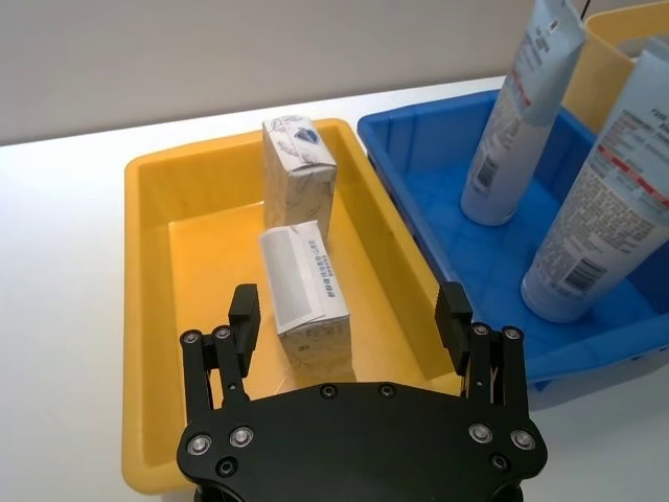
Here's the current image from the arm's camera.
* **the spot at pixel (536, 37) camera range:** 25.4 cm.
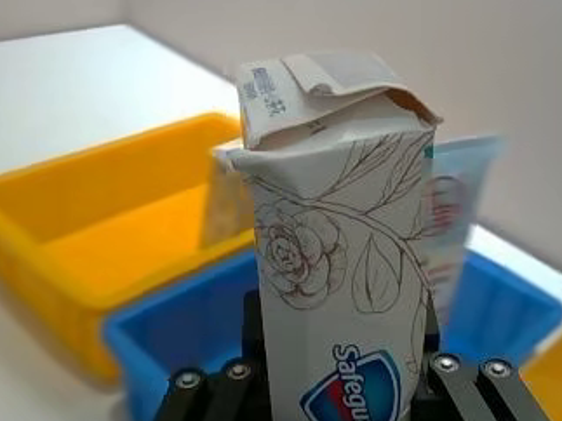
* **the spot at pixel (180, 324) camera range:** 42.9 cm.
